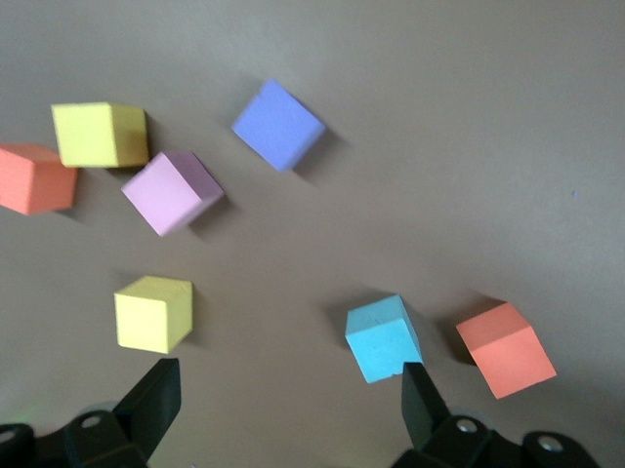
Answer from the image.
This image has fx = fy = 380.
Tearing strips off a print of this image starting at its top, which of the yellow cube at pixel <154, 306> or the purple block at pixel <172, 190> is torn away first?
the purple block

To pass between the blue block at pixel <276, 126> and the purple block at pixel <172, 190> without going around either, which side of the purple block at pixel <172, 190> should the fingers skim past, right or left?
right

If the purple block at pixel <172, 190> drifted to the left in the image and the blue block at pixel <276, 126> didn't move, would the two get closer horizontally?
no

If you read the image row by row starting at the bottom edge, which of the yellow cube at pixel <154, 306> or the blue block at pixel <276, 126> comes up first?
the yellow cube

